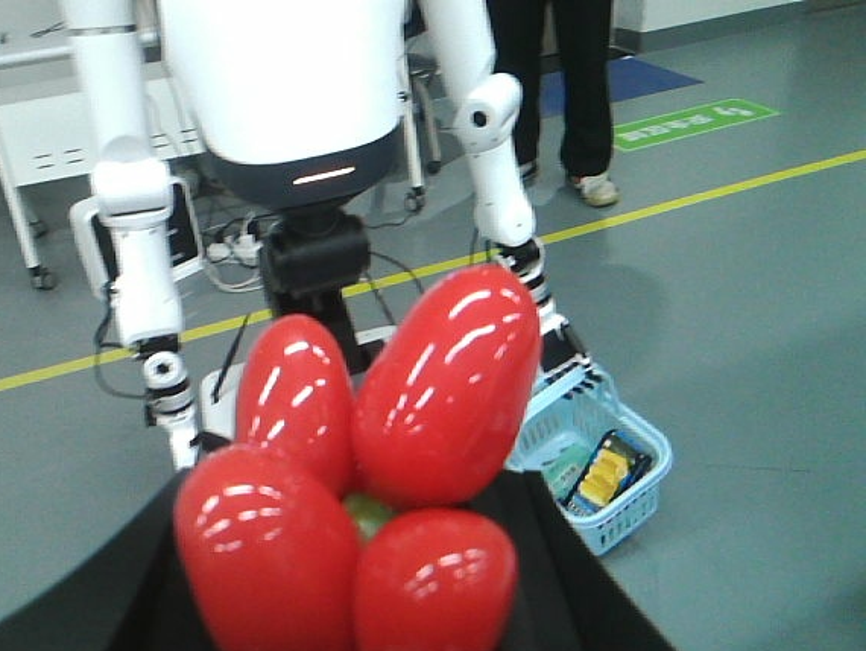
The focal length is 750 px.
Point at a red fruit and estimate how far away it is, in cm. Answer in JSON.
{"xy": [266, 540], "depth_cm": 8.7}
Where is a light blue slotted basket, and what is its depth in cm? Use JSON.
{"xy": [564, 419], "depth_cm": 138.4}
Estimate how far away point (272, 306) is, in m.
1.370
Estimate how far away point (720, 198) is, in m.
2.707
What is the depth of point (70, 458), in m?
1.904
